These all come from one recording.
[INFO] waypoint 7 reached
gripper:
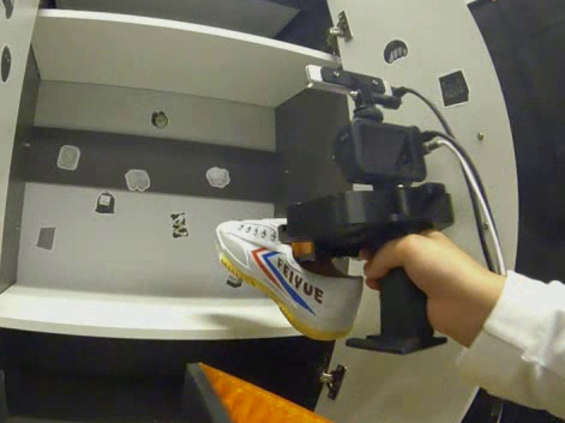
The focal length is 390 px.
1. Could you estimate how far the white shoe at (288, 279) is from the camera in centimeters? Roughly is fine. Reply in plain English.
The depth of the white shoe at (288, 279) is 37 cm.
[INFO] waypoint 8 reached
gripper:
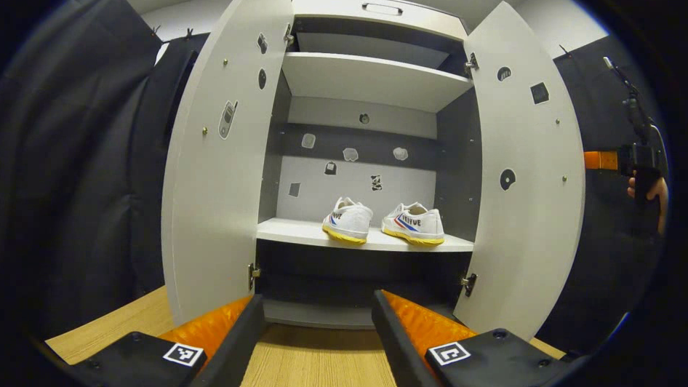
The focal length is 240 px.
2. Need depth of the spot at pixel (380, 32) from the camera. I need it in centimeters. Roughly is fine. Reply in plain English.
The distance from the camera to the spot at pixel (380, 32) is 50 cm.
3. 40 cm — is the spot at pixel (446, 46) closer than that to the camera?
no
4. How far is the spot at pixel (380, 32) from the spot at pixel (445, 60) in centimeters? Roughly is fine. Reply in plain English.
The spot at pixel (380, 32) and the spot at pixel (445, 60) are 23 cm apart.
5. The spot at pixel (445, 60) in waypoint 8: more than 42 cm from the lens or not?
yes
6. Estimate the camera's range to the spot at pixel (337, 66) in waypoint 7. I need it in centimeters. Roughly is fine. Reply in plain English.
The spot at pixel (337, 66) in waypoint 7 sits 58 cm from the camera.
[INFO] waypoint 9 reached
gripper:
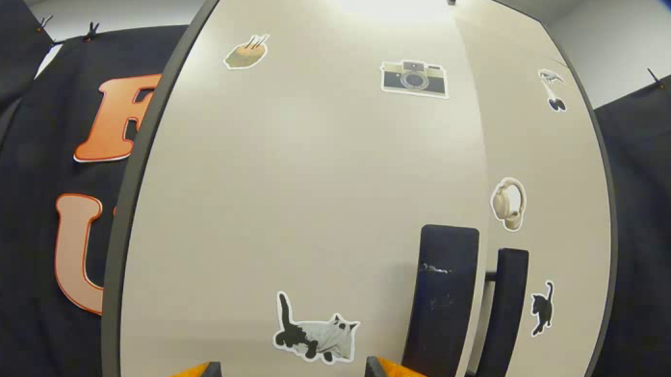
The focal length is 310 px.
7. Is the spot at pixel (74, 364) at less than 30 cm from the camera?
no
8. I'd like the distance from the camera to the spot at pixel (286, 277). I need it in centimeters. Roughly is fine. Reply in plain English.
The distance from the camera to the spot at pixel (286, 277) comes out to 18 cm.
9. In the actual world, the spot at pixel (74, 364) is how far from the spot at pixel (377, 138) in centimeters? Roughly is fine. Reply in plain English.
Straight-line distance, the spot at pixel (74, 364) to the spot at pixel (377, 138): 91 cm.
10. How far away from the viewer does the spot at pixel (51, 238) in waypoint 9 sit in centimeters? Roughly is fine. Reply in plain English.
In camera coordinates, the spot at pixel (51, 238) in waypoint 9 has a depth of 49 cm.
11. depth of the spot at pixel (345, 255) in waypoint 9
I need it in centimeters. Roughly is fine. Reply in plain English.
The spot at pixel (345, 255) in waypoint 9 has a depth from the camera of 19 cm.
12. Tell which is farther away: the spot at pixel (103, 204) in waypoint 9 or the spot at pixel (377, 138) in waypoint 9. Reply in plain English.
Measured from the camera, the farther of the spot at pixel (103, 204) in waypoint 9 and the spot at pixel (377, 138) in waypoint 9 is the spot at pixel (103, 204) in waypoint 9.
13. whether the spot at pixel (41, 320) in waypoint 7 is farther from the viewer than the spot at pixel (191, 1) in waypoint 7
no
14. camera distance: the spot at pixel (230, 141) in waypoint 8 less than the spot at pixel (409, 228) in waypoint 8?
yes
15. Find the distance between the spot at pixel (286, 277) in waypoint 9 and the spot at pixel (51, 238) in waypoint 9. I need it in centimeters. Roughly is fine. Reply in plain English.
The spot at pixel (286, 277) in waypoint 9 and the spot at pixel (51, 238) in waypoint 9 sit about 72 cm from each other.
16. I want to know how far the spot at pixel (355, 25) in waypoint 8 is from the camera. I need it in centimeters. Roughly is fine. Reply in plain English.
The distance from the camera to the spot at pixel (355, 25) in waypoint 8 is 48 cm.
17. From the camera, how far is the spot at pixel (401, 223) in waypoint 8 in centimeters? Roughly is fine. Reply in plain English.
The distance from the camera to the spot at pixel (401, 223) in waypoint 8 is 46 cm.
